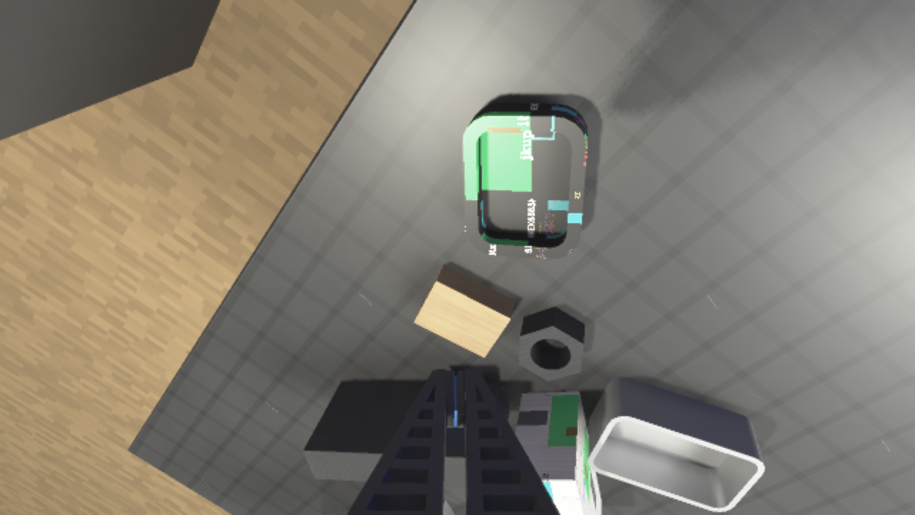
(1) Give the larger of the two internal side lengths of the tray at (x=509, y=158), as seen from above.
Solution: Roughly 0.07 m
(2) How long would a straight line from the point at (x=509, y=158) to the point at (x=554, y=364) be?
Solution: Roughly 0.14 m
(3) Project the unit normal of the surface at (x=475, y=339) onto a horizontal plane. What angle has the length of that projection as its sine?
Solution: Roughly 0°
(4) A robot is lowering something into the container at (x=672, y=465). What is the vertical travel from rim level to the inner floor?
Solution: Roughly 0.03 m
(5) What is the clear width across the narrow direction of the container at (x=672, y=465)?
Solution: Roughly 0.05 m
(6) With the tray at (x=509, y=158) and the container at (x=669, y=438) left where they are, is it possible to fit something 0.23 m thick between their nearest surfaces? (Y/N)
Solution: N
